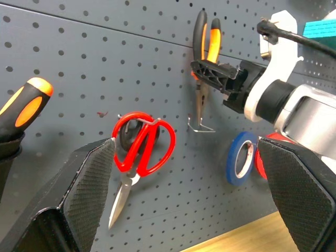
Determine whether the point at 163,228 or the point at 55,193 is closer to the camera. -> point at 55,193
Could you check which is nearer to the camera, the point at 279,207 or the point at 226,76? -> point at 279,207
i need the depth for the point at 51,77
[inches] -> 9.0
